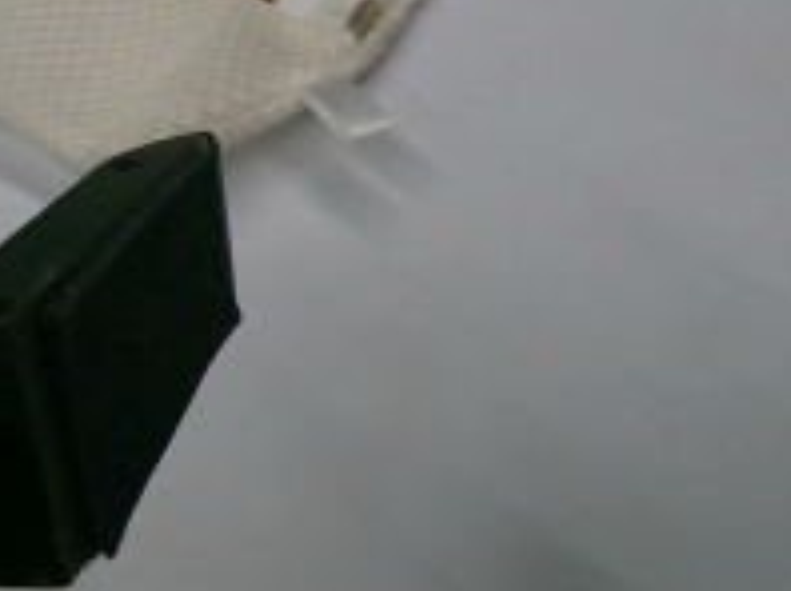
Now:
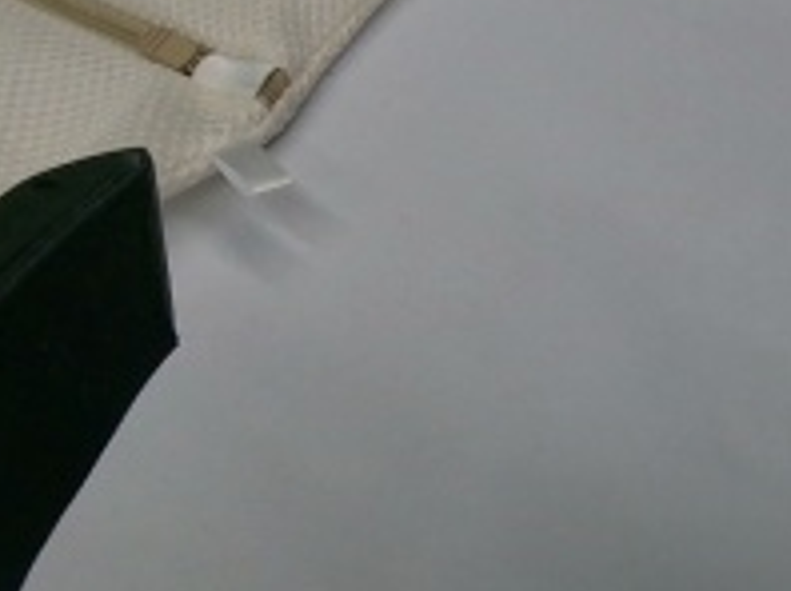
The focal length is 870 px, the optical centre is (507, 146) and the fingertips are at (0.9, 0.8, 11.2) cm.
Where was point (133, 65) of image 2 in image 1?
out of view
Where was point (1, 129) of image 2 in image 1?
[71, 53]
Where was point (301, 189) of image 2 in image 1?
[397, 133]
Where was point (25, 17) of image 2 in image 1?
out of view
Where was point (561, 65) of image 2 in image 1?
[673, 4]
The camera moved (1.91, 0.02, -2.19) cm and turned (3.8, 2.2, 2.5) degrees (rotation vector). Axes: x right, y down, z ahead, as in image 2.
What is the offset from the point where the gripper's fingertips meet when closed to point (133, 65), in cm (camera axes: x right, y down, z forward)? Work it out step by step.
Same point in image 1: out of view, so can't triangulate
Depth ≈ 23.9 cm
Right of the camera = (x - centre x) · depth / focal length = (133 - 507) · 23.9 / 870 = -10.3 cm
Down from the camera = (y - centre y) · depth / focal length = (65 - 146) · 23.9 / 870 = -2.2 cm
From the fingertips = (right, down, depth) - fingertips = (-10.3, -2.2, 23.9) - (0.9, 0.8, 11.2) = (-11.2, -3.0, 12.7) cm
Between the fingers? no
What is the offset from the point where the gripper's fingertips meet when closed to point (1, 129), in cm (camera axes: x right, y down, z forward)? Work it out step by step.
Same point in image 1: (71, 53)
Lens distortion: small
With the camera's turn undone = (71, 53) rotated by (-3.8, -2.2, -2.5) degrees = (28, 130)
Disparity in x = 28 - 1 = 27 px
Pixels from centre = 28 - 507 = -479 px
Depth = (focal length · move right - pixels from centre · move ahead) / disparity = (870 · 1.91 - (-479) · (-2.19)) / 27 = (1661.7 - 1049.01) / 27 = 612.69 / 27 = 22.7 cm
Right of the camera ≈ -13.4 cm
Down from the camera ≈ -0.4 cm
From the fingertips = (right, down, depth) - fingertips = (-13.4, -0.4, 22.7) - (0.9, 0.8, 11.2) = (-14.3, -1.2, 11.5) cm
Between the fingers? no
